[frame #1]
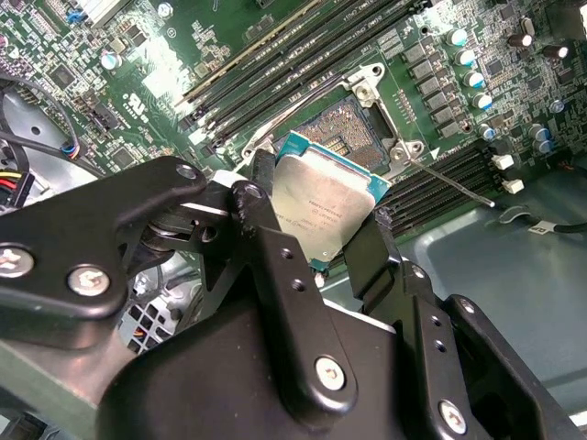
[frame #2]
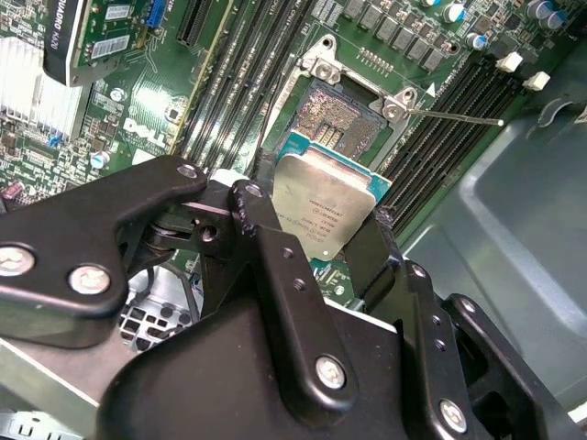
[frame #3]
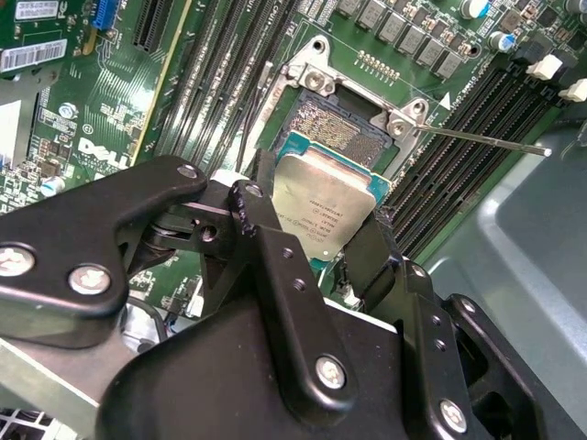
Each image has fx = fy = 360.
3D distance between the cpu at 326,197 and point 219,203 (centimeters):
4.9
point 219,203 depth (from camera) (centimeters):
11.2
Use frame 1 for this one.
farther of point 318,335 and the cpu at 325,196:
cpu at 325,196
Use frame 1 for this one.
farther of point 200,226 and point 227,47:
point 227,47
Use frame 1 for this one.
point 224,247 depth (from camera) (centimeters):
11.2
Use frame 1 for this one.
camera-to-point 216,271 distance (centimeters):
11.3
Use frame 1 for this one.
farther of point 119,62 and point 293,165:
point 119,62
